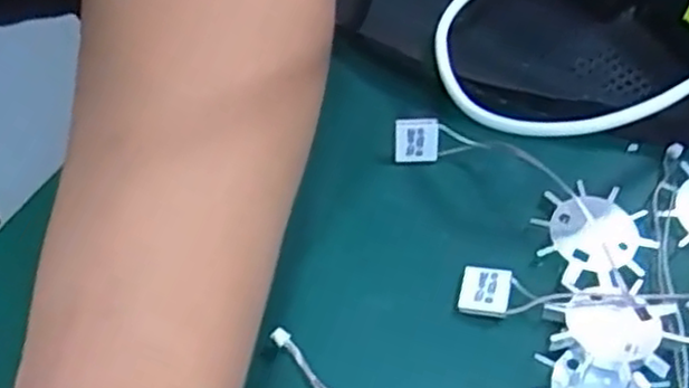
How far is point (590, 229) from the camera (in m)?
0.267
